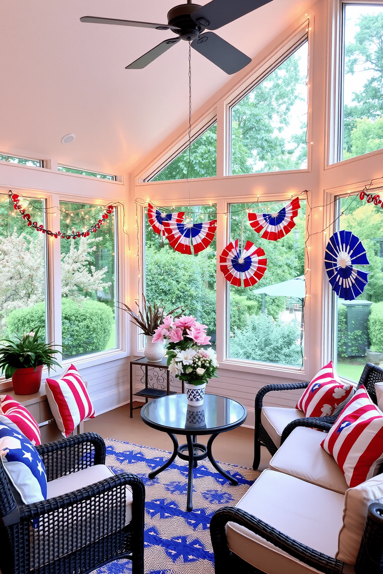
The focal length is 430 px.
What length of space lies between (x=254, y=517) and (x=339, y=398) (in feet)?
4.44

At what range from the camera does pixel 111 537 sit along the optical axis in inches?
80.7

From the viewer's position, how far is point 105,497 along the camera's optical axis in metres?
2.02

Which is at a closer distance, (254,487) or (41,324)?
(254,487)

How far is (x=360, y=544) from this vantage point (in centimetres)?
156

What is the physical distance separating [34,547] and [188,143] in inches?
158

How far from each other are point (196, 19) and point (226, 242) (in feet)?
8.58

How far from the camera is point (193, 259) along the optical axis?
4711 mm

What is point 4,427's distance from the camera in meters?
2.01

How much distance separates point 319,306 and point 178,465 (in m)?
1.86

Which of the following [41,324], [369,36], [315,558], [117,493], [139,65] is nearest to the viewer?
[315,558]

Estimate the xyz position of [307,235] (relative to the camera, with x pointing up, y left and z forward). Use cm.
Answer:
(48, -109, 404)

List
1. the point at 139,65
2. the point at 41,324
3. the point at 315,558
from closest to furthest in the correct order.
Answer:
the point at 315,558, the point at 139,65, the point at 41,324

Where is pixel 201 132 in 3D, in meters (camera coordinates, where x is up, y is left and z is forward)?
(1.68, -0.11, 4.68)

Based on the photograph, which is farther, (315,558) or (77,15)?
(77,15)

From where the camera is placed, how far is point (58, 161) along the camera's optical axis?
416 centimetres

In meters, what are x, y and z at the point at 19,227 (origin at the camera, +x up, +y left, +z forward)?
(0.54, 1.55, 3.88)

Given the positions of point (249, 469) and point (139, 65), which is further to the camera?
point (249, 469)

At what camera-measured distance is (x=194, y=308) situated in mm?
4750

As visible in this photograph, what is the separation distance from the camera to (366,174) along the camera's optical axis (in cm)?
332

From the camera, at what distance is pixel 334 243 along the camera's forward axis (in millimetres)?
3664

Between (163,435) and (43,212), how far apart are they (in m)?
2.41

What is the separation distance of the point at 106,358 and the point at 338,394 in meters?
2.63
